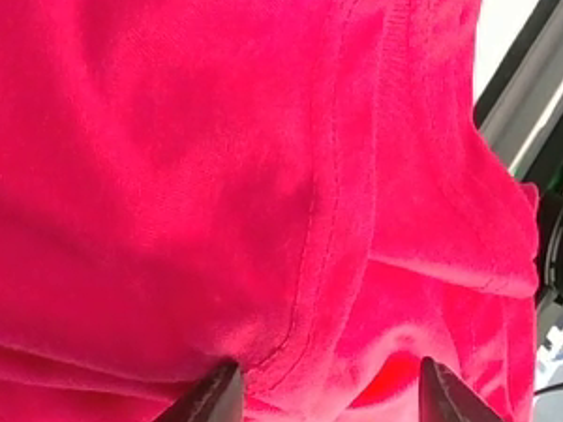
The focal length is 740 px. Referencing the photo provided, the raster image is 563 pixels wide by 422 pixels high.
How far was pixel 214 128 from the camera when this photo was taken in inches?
5.55

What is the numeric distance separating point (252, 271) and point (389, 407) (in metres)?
0.071

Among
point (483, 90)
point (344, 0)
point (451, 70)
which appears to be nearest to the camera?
point (344, 0)

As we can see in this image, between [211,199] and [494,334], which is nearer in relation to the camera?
[211,199]

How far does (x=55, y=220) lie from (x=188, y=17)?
0.138 ft

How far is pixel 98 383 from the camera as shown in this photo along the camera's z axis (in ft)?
0.439

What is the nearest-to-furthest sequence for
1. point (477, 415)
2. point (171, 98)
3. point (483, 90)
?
1. point (477, 415)
2. point (171, 98)
3. point (483, 90)

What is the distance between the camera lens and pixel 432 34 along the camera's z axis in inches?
7.15

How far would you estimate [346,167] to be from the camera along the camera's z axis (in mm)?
160

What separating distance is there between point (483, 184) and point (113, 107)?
0.353ft

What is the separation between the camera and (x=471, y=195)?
19.2cm

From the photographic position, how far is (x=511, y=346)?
0.248m

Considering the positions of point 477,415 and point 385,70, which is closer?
point 477,415

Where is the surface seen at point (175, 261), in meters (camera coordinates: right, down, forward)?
(-0.020, 0.010, 0.139)

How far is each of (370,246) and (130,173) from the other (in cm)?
5.6

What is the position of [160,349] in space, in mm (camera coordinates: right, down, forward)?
(-23, 26, 138)

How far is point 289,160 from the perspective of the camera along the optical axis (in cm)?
15.2

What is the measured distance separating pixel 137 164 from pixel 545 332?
0.753 feet

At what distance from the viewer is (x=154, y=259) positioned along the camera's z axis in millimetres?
137

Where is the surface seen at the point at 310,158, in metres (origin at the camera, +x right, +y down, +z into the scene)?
(0.006, -0.011, 0.155)

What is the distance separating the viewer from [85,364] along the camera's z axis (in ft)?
0.426

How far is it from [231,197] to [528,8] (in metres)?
0.132

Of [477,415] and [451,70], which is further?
[451,70]
